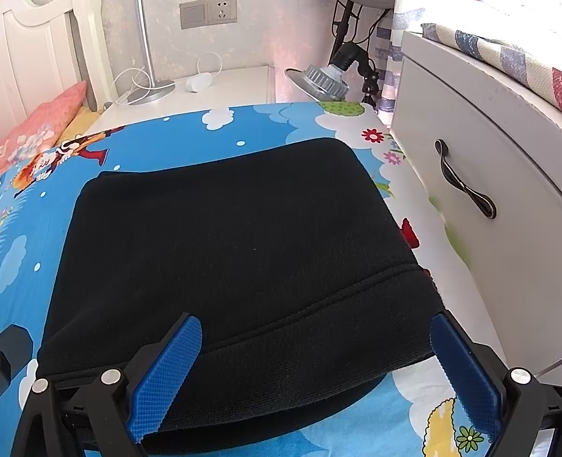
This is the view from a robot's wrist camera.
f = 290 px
[INFO] the spot at pixel <276, 251> camera distance: 0.19 m
[INFO] the bright blue cartoon-print bed sheet at <315, 456> depth estimate: 0.16 m
[INFO] the spot at pixel <464, 147> depth value: 0.24 m
[INFO] depth at the spot at pixel <130, 77>: 0.77 m
[INFO] camera depth of the spot at pixel <333, 280>: 0.16 m
[INFO] estimated 3D distance, the bright blue cartoon-print bed sheet at <315, 456> to the spot at pixel <327, 161>: 0.24 m
[INFO] Distance (the spot at pixel <333, 280>, the spot at pixel <464, 147>): 0.21 m
[INFO] deeper object, the spot at pixel <226, 258> vs the spot at pixel <327, 161>: the spot at pixel <327, 161>
